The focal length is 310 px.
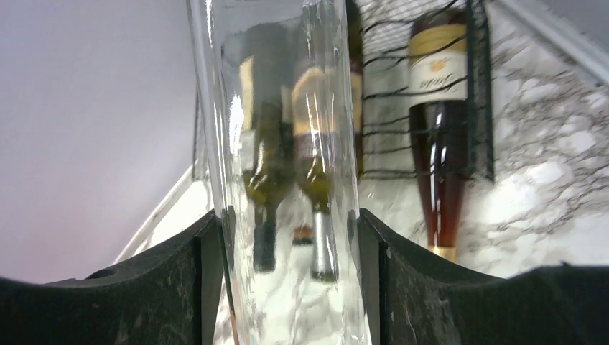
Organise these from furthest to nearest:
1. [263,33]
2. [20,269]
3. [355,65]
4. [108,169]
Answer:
1. [20,269]
2. [108,169]
3. [355,65]
4. [263,33]

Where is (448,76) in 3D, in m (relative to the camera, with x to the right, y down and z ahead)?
(0.151, -0.104, 0.329)

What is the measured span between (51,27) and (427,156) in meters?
0.462

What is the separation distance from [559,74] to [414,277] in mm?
390

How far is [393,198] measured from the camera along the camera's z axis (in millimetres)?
431

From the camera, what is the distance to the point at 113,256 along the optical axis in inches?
34.49

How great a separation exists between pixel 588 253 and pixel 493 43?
0.835ft

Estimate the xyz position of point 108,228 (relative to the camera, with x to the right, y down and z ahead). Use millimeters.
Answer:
(-481, 130, 752)

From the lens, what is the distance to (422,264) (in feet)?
0.261

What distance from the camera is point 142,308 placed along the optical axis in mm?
61

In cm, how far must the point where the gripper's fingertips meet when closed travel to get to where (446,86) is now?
26.1

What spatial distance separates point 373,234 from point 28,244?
32.89 inches

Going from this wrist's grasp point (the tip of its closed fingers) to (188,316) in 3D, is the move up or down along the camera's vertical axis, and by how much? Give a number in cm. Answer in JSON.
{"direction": "down", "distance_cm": 2.0}

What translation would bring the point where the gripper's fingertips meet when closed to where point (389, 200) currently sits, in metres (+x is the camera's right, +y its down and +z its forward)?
(0.121, 0.018, 0.285)

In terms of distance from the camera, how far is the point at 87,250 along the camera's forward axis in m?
0.787

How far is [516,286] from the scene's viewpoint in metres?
0.039

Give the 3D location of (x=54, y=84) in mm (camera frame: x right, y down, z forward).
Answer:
(-340, -122, 417)

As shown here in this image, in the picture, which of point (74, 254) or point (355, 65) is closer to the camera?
point (355, 65)

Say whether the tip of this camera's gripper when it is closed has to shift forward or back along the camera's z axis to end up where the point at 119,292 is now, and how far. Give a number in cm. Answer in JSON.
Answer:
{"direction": "back", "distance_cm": 9.5}

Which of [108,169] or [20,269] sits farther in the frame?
[20,269]

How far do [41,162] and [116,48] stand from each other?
0.248 m

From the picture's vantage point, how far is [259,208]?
0.455ft

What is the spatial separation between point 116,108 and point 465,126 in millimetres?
504

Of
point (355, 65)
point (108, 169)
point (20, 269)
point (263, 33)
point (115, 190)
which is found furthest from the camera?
point (20, 269)

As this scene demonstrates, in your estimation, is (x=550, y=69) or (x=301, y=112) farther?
(x=550, y=69)

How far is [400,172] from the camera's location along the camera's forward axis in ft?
1.406

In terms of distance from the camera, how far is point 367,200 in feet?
1.487
